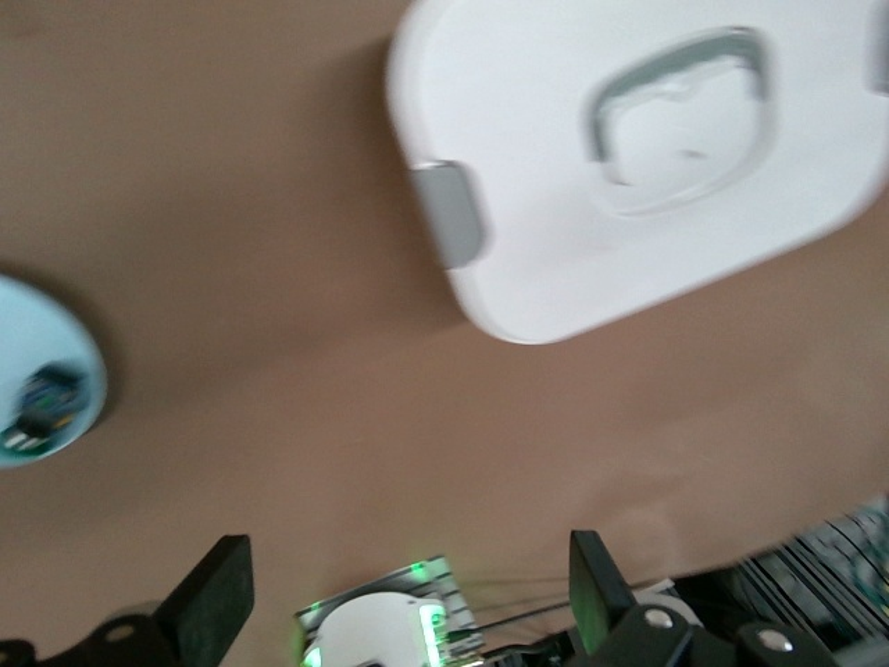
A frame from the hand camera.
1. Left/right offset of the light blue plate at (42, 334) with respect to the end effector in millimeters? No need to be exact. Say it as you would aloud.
left: three hundred thirty-five millimetres
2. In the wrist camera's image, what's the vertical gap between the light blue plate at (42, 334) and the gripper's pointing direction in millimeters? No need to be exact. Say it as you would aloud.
up: forty-one millimetres
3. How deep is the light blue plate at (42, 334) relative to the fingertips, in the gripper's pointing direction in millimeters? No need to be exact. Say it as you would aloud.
two hundred ninety-two millimetres
